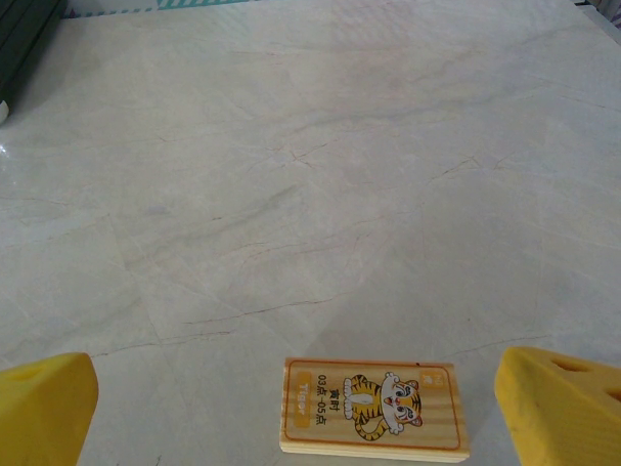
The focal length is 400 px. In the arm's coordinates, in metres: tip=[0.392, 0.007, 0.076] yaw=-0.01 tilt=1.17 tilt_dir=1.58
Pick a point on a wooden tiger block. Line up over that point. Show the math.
Wooden tiger block: pixel (373, 420)
Where the gripper would land: (303, 431)
Offset right in the image ~ 0.023 m
Offset up in the image ~ 0.003 m
Image right, in the arm's axes = (cos(yaw), sin(yaw)) = (cos(-0.01), sin(-0.01)) = (1.000, -0.010)
Image up, in the arm's axes = (-sin(yaw), cos(yaw)) = (0.010, 1.000)
Move = offset right * image right + offset up * image up = 0.023 * (1.000, -0.010) + 0.003 * (0.010, 1.000) = (0.023, 0.003) m
Target = tip + move = (0.392, 0.007) + (0.023, 0.003) = (0.415, 0.010) m
Distance to move = sqrt(0.023**2 + 0.003**2) = 0.023 m
Lined up before moving (within 0.02 m)? 0.023 >= 0.02, so no
